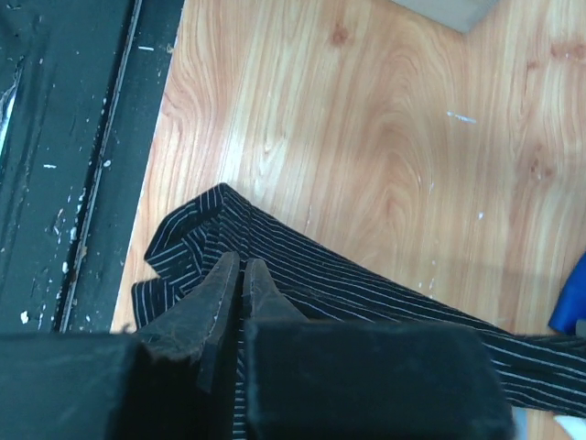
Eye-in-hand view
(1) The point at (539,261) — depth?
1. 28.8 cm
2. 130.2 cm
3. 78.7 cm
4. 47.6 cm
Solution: 1. 28.8 cm
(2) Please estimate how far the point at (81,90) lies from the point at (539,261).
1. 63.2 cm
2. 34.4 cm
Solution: 2. 34.4 cm
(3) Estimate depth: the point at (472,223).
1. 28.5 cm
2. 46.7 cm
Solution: 1. 28.5 cm
